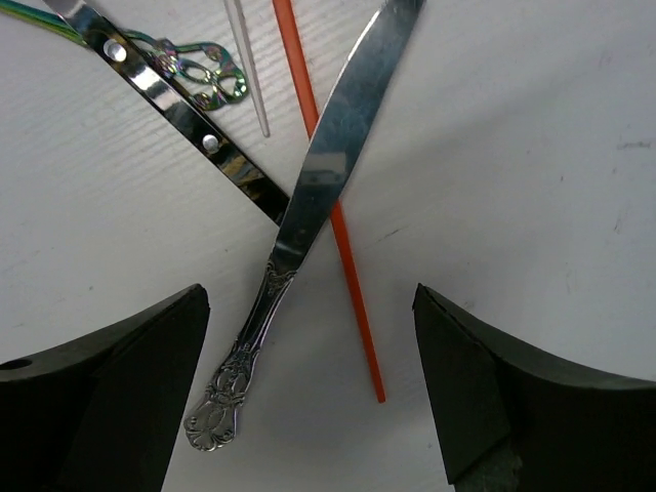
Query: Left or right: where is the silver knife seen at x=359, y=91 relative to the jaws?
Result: right
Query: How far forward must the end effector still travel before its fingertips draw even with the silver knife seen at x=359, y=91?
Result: 2.7 in
